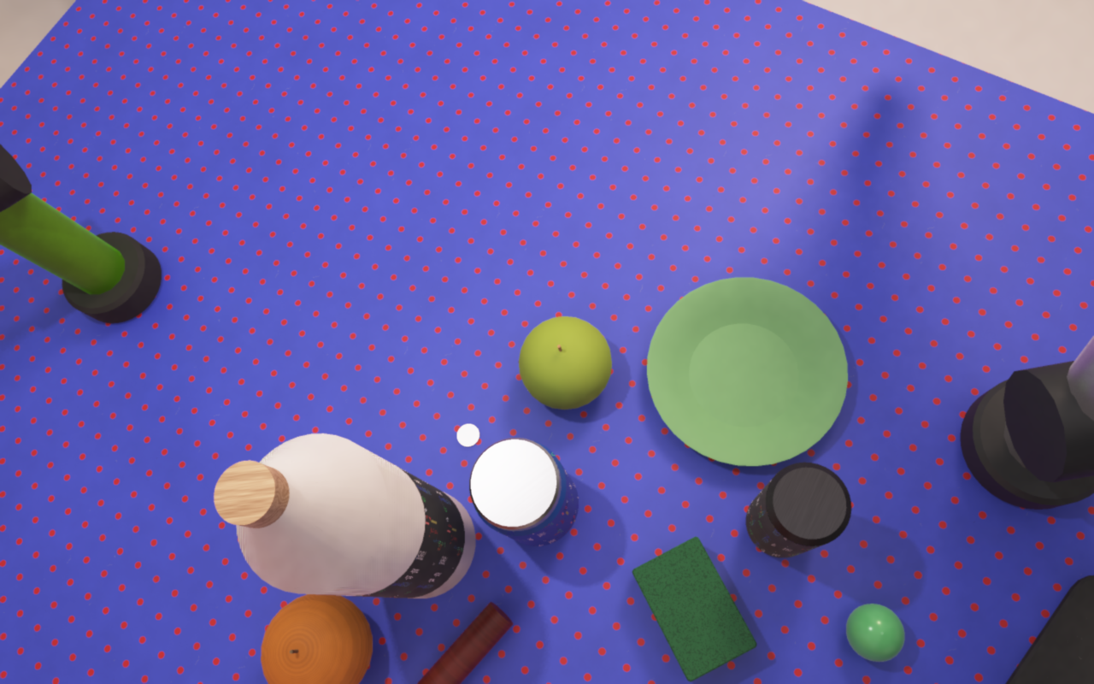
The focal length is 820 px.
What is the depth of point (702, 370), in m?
0.687
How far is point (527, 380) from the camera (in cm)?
65.3
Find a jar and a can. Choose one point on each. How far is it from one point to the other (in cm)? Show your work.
Jar: pixel (523, 492), depth ≈ 55.5 cm
Can: pixel (798, 510), depth ≈ 51.8 cm
Offset across the image ≈ 17.5 cm
Depth offset = 55.5 - 51.8 = 3.7 cm
Total distance = sqrt(offset across the image^2 + depth offset^2) = sqrt(17.5^2 + 3.7^2) = 17.9 cm
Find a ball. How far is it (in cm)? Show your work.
Pixel: (875, 633)
Edges: (846, 632), (904, 632)
Size in pixels = 904 - 846 = 58 px
Real size ≈ 3.9 cm
Distance = focal length * real size / size in pixels = 820 * 3.9 / 58 = 55.1 cm
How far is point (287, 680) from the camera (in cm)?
58.7
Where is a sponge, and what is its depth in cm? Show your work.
Pixel: (694, 609)
Edges: (660, 626), (726, 591)
Size in pixels = sqrt((726 - 660)^2 + (626 - 591)^2) = 75 px
Real size ≈ 5.5 cm
Distance = focal length * real size / size in pixels = 820 * 5.5 / 75 = 60.1 cm
